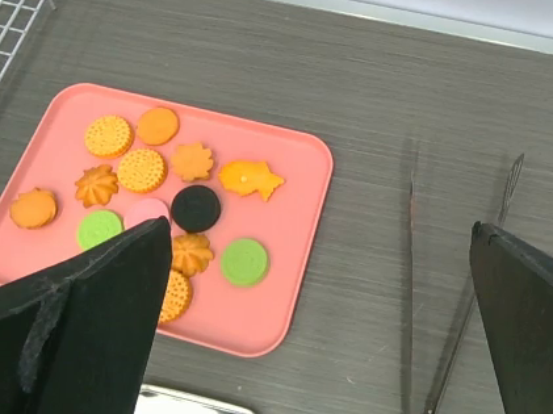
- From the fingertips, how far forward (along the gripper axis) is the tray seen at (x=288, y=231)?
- ~19.0 cm
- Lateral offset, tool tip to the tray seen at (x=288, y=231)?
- Left: 3.6 cm
